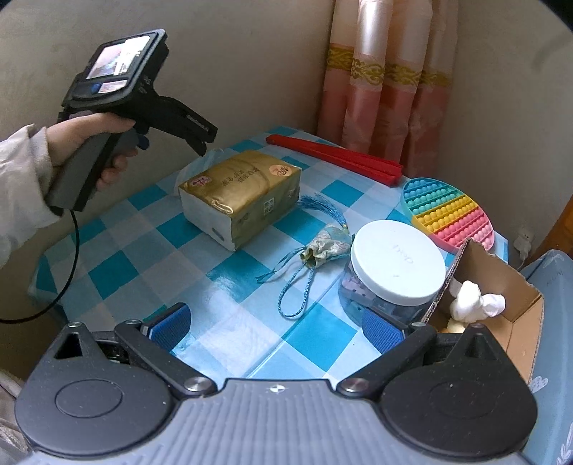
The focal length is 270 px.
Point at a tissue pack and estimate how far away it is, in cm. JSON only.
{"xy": [243, 193], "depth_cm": 30.1}
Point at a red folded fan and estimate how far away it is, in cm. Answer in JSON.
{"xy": [336, 153], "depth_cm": 48.9}
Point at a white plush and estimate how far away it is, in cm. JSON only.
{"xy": [472, 300], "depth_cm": 21.8}
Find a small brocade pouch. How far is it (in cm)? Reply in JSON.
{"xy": [322, 246], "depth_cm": 30.4}
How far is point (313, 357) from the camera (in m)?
0.234
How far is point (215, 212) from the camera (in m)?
0.291
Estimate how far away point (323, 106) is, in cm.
65.6
